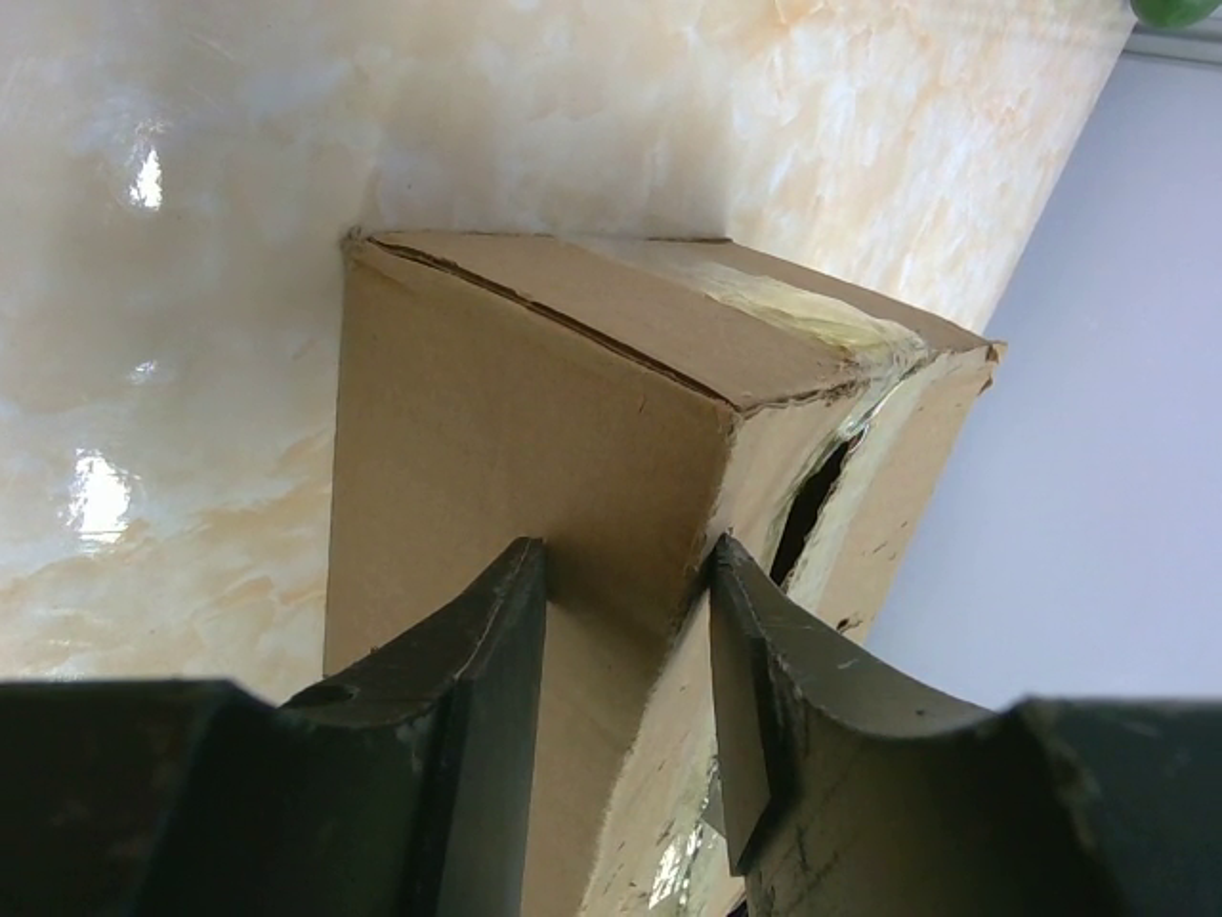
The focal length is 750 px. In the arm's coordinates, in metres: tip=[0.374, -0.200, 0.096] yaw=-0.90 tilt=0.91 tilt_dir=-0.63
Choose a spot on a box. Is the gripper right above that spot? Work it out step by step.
Box: at (617, 400)
Where the gripper would land: (377, 410)
Error right in the picture ≈ -0.001 m
Error up in the picture ≈ 0.037 m
Picture right, in the arm's axes = (cos(yaw), sin(yaw)) = (cos(-0.90), sin(-0.90)) = (0.622, -0.783)
Picture up, in the arm's axes = (-sin(yaw), cos(yaw)) = (0.783, 0.622)
Move = error right × picture right + error up × picture up = -0.001 × (0.622, -0.783) + 0.037 × (0.783, 0.622) = (0.028, 0.024) m
New position = tip + move = (0.374, -0.200) + (0.028, 0.024) = (0.402, -0.176) m
Distance to move = √(0.028² + 0.024²) = 0.037 m
Lined up (within 0.02 m)? 0.037 ≥ 0.02, so no
